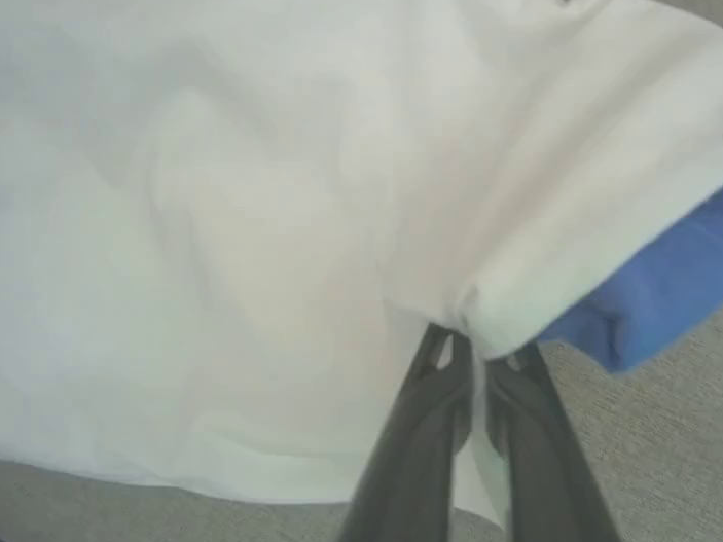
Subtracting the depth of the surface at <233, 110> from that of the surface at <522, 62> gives -1.1 inches.
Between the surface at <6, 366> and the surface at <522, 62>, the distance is 8.5 inches.
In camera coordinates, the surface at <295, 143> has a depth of 7.2 inches.
